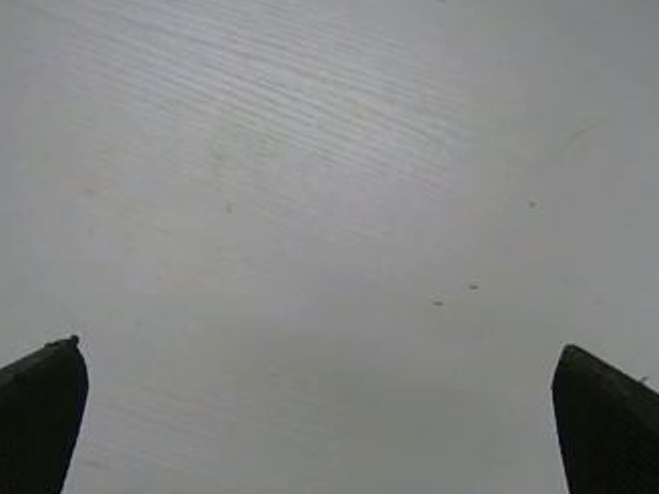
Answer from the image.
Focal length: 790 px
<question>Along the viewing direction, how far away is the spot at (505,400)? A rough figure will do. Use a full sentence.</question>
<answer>The spot at (505,400) lies at roughly 17 inches from the camera.</answer>
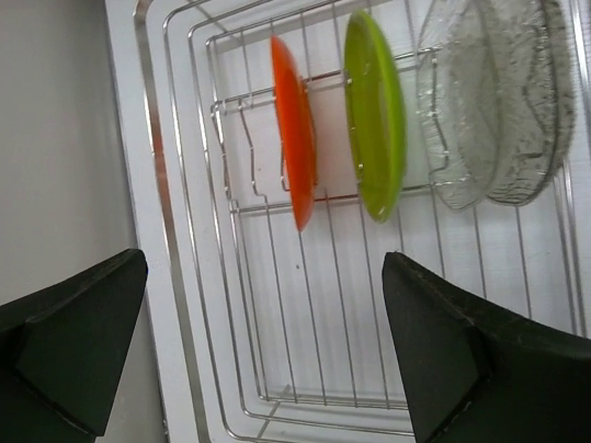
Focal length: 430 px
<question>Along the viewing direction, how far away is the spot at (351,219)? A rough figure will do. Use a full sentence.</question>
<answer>The spot at (351,219) lies at roughly 16 inches from the camera.</answer>
